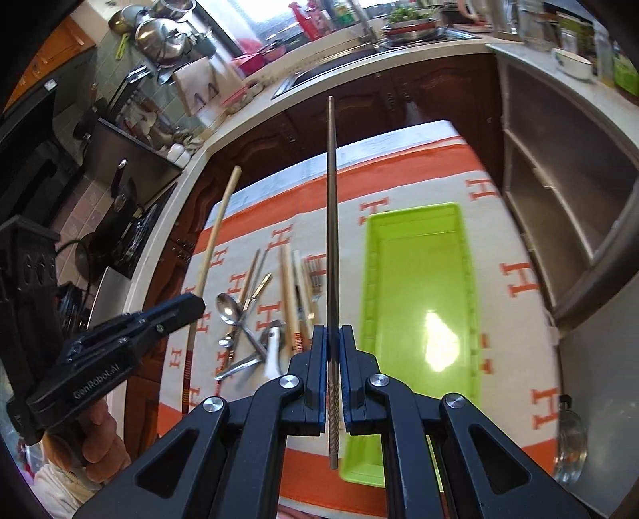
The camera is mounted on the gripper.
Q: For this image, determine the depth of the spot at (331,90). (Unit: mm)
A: approx. 622 mm
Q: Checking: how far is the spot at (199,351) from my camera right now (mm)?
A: approx. 412 mm
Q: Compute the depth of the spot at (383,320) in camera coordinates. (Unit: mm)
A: approx. 276 mm
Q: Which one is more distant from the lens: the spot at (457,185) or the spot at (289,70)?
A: the spot at (289,70)
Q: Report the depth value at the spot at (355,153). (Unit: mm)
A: approx. 479 mm
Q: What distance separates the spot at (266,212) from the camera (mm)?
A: approx. 519 mm
